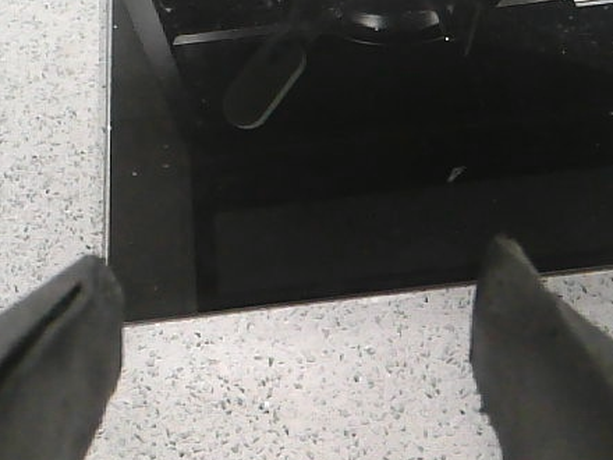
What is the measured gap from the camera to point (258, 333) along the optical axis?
0.893ft

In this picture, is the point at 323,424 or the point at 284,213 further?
the point at 284,213

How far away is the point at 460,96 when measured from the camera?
11.84 inches

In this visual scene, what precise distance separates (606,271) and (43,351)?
9.55 inches

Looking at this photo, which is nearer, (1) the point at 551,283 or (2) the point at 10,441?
(2) the point at 10,441

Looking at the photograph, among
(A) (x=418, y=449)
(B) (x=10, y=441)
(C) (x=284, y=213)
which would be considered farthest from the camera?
(C) (x=284, y=213)

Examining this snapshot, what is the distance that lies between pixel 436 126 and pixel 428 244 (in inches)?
2.15

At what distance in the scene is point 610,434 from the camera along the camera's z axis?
0.260ft

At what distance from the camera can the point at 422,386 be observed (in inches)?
10.38

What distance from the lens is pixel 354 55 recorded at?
310 millimetres

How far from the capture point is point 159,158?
0.975 ft

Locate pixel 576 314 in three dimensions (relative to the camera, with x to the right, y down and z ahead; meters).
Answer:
(0.036, 0.011, 0.092)

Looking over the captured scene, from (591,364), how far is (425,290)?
192 mm

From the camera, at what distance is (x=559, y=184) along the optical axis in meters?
0.285

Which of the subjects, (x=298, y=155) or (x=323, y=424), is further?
(x=298, y=155)

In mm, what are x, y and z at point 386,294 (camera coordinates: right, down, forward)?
(32, 25, 275)

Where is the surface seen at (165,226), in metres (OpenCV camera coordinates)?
(-0.059, -0.002, 0.286)

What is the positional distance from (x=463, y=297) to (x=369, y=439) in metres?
0.065

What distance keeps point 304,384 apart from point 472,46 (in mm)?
168

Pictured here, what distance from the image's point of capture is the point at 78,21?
1.076ft

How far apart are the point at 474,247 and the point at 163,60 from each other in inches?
6.46

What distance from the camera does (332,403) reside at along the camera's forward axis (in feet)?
0.861

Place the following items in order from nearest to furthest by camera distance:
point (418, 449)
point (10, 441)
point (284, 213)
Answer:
point (10, 441) < point (418, 449) < point (284, 213)
